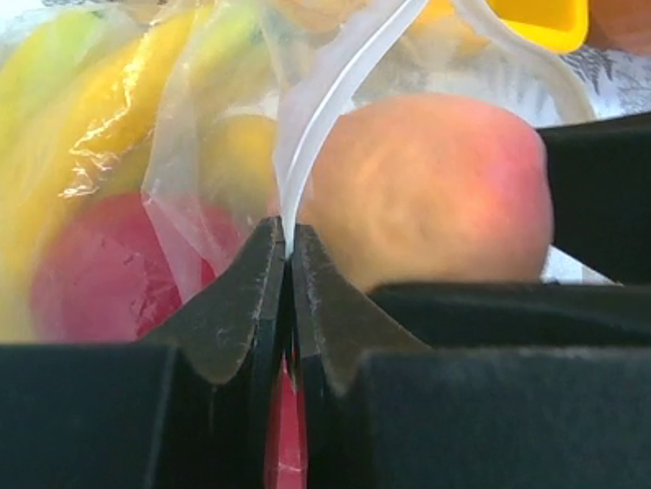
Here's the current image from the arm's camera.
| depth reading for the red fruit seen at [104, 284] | 186 millimeters |
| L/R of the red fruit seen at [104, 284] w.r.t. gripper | left |
